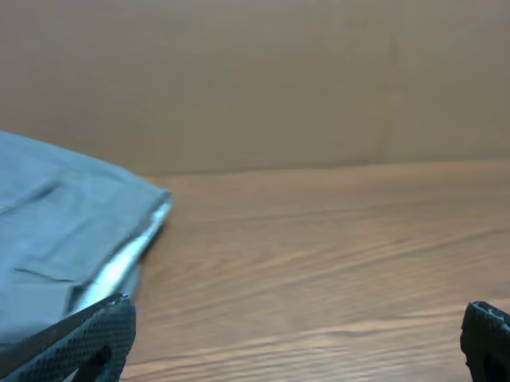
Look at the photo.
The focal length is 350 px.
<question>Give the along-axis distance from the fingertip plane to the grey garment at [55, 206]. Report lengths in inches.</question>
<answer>8.9</answer>
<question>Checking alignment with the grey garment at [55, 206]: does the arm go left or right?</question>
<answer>left</answer>
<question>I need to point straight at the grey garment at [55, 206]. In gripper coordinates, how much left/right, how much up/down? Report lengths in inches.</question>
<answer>left 9.6 and down 3.6</answer>
